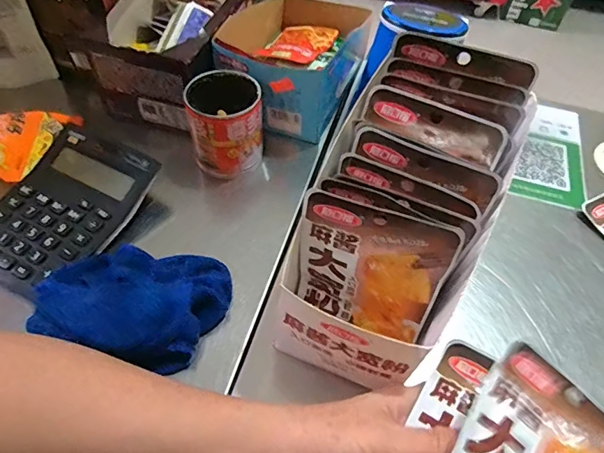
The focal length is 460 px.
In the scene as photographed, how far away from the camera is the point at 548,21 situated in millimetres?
2059

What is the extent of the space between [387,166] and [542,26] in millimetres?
2264

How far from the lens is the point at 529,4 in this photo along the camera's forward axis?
2033 mm

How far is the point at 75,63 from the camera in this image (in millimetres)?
475

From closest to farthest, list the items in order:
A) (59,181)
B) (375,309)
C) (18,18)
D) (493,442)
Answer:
(493,442) < (375,309) < (59,181) < (18,18)

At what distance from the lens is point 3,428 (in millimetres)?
236

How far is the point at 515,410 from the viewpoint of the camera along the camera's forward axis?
0.769 ft

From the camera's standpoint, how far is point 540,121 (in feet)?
1.635

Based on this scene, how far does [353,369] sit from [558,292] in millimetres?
199

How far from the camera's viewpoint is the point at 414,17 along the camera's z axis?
393 millimetres

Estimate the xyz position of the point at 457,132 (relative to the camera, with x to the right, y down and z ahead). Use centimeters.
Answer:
(9.6, -5.8, 28.5)

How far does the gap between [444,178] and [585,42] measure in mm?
2546

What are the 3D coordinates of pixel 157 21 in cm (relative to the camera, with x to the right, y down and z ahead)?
(-15.4, -21.9, 49.4)

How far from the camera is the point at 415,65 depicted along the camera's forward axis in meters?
0.288

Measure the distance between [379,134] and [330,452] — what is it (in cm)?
17.6

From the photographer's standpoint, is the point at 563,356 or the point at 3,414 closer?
the point at 3,414

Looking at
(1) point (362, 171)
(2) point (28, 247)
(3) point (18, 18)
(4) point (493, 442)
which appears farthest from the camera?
(3) point (18, 18)

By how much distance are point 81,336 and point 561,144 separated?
1.554ft

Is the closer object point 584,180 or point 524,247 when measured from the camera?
point 524,247

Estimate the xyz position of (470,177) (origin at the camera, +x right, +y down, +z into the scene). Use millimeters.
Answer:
(97, -28, 267)

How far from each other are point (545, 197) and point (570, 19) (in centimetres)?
233.8

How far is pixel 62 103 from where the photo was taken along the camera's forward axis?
509mm
